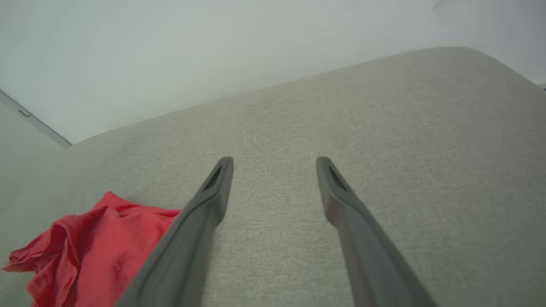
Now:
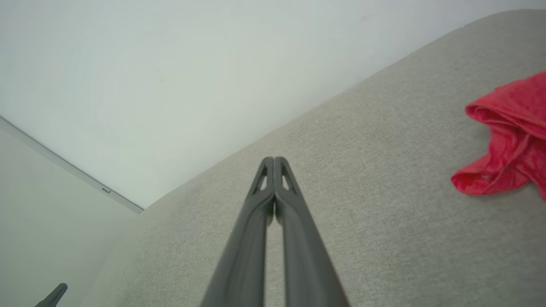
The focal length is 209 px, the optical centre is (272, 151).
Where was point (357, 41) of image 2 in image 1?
[338, 27]
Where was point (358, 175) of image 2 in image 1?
[302, 165]
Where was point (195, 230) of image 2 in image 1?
[130, 182]
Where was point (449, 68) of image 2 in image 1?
[405, 87]
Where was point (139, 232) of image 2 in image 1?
[62, 171]
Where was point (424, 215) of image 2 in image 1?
hidden
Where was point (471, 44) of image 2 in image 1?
[430, 69]
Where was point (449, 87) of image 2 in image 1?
[399, 105]
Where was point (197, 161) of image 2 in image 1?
[143, 105]
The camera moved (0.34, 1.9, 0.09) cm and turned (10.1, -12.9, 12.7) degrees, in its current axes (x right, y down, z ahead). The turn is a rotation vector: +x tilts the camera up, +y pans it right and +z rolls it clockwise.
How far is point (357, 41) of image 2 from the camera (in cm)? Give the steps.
In image 1: (338, 27)
Lens distortion: small
With the camera's turn undone = (338, 27) rotated by (-10.1, 12.9, -12.7) degrees = (359, 49)
Shift in y = 49 - 41 = 8 px, too small to triangulate
Depth ~ 51.8 cm
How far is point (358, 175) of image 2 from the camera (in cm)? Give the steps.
In image 1: (302, 165)
Lens distortion: small
With the camera's turn undone = (302, 165) rotated by (-10.1, 12.9, -12.7) degrees = (361, 192)
Shift in y = 192 - 175 = 17 px
Pixels from centre = 192 - 151 = 41 px
Depth = (focal length * move down - pixels from centre * move ahead) / shift = (209 * 1.9 - 41 * 0.09) / 17 = (397.1 - 3.69) / 17 = 393.41 / 17 = 23.1 cm
